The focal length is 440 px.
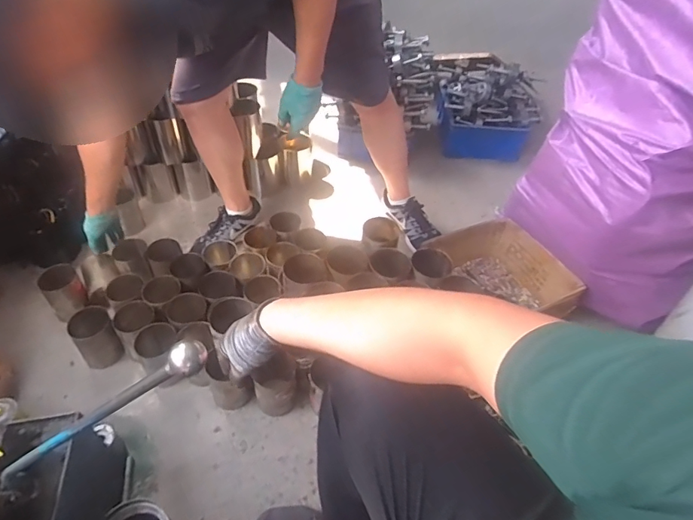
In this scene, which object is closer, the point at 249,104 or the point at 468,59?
the point at 249,104

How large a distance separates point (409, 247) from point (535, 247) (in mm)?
342

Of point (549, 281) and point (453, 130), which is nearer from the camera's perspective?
point (549, 281)

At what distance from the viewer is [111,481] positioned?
33.93 inches

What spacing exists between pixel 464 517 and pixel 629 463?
0.926 ft

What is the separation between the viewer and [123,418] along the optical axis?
3.163ft

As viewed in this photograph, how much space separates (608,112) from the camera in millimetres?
925

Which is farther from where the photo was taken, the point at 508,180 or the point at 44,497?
the point at 508,180

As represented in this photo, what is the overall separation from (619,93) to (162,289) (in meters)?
1.093

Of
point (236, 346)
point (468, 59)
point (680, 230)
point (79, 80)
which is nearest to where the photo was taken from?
point (236, 346)

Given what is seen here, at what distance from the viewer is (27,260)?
1173 mm

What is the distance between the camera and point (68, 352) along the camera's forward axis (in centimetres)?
104.5

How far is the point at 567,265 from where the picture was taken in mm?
1131

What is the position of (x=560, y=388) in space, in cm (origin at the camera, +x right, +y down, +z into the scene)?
(13.9, 8.3, 31.2)

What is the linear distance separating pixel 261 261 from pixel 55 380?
1.797ft

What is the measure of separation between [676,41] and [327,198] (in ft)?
3.214

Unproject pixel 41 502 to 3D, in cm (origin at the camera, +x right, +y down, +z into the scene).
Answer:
(-42.6, 33.4, 60.9)

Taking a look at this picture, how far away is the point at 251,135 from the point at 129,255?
523 mm

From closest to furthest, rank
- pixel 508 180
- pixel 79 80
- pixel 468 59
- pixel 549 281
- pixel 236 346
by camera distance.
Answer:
pixel 236 346, pixel 79 80, pixel 549 281, pixel 508 180, pixel 468 59

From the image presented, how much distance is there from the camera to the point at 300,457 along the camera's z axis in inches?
37.41

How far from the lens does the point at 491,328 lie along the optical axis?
40.5 centimetres

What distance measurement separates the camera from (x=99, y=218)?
106.2 centimetres

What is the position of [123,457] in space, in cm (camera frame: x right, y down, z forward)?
(-45.8, 39.7, 89.6)
